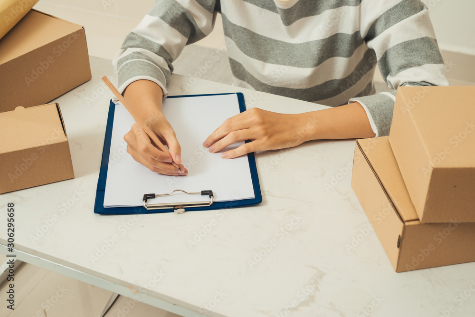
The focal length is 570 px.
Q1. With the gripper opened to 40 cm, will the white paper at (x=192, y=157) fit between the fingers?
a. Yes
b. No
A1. a

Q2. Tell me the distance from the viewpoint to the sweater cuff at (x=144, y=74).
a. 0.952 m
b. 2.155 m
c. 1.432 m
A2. a

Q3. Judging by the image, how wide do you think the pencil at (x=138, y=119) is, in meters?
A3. 0.008 m.

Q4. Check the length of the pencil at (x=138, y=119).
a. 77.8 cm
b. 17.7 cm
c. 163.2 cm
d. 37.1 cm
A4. b

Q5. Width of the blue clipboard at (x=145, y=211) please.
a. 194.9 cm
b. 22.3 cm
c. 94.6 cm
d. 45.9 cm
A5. b

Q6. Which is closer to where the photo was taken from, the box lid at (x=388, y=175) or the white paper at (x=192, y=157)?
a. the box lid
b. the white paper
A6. a

